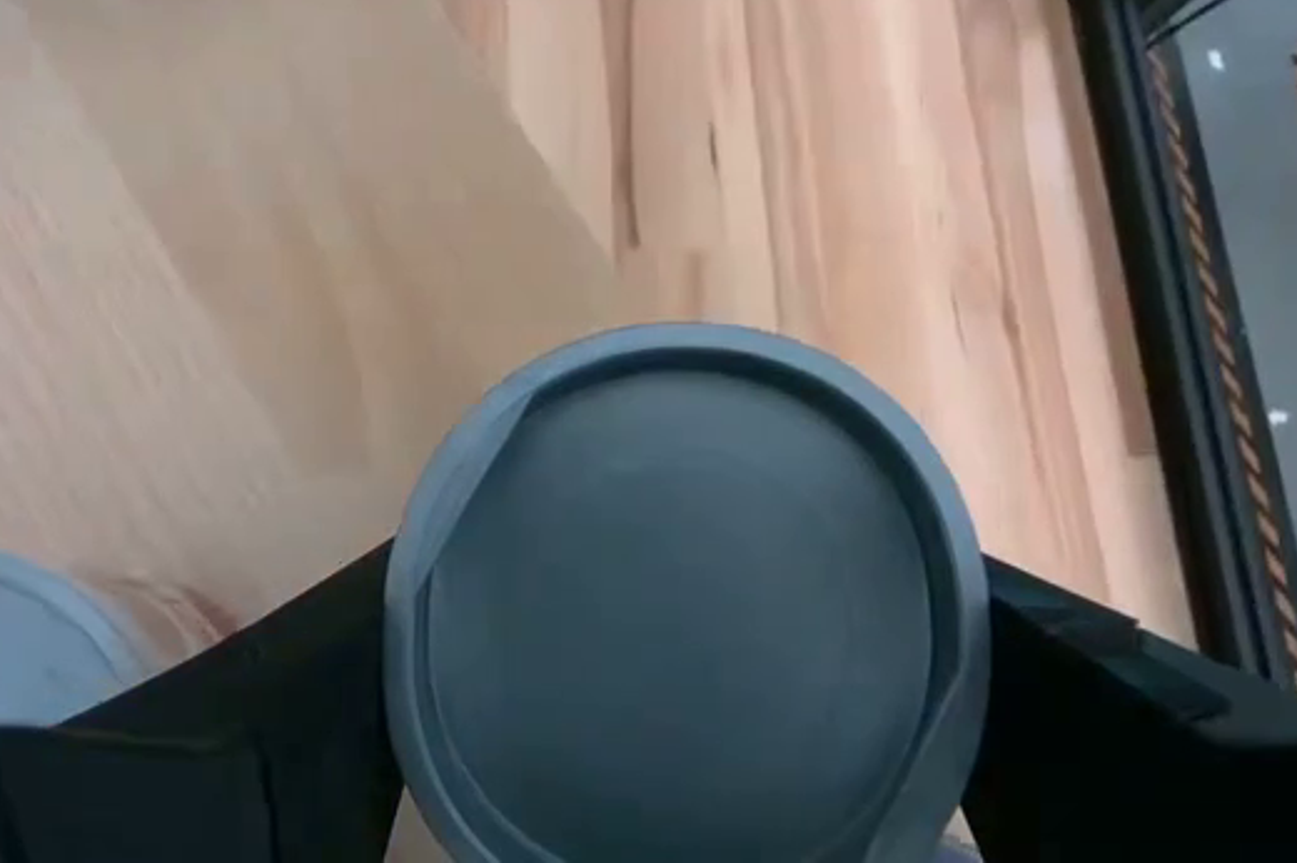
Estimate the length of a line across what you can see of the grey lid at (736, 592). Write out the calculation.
True size ≈ 6.3 cm
Endpoints: (387, 592), (983, 592)
Size in the image = 983 − 387 = 596 px
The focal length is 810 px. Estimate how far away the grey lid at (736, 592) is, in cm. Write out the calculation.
Distance = focal length × true size / size in the image = 810 × 6.3 / 596 = 8.6 cm
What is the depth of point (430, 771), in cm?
8.3
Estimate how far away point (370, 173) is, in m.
0.180
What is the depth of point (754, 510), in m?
0.095
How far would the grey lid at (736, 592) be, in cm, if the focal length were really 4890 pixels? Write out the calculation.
Distance = focal length × true size / size in the image = 4890 × 6.3 / 596 = 51.7 cm
